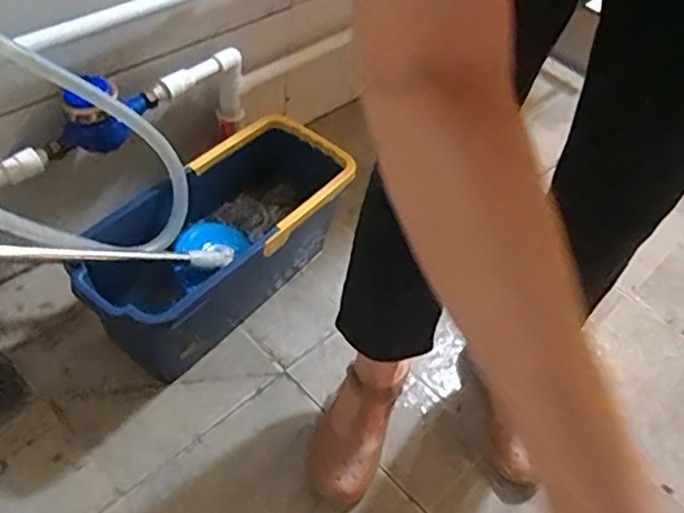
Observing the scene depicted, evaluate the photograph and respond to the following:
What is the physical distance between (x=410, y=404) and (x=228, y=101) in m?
0.608

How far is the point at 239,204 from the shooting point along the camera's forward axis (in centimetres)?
109.8

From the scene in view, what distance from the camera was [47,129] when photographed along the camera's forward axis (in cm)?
93.5

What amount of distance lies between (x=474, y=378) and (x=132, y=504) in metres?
0.538

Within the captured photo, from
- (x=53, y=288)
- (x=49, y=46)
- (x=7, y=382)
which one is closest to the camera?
(x=49, y=46)

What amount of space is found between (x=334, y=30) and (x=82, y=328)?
27.75 inches

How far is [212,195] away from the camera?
3.521ft

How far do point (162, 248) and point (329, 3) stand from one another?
0.564 meters

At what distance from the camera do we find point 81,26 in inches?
32.16

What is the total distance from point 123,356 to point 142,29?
491mm

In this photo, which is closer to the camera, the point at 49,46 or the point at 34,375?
the point at 49,46

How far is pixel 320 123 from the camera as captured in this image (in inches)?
54.16

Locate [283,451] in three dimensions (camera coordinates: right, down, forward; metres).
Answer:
(-0.084, 0.281, 0.918)

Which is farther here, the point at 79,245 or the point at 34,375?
the point at 34,375

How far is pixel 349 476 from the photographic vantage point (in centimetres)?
86.2

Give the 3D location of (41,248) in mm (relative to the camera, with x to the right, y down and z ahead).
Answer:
(-371, -10, 787)

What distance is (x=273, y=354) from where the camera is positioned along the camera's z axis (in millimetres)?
1020

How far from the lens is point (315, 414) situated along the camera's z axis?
0.955 m

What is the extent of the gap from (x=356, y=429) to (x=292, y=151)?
0.501 meters

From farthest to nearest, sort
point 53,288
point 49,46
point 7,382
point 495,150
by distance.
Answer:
point 53,288
point 7,382
point 49,46
point 495,150

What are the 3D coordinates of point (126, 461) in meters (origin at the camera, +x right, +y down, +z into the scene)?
(-0.300, 0.284, 0.883)

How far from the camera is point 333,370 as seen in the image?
1008mm

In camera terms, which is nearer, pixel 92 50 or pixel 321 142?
pixel 92 50
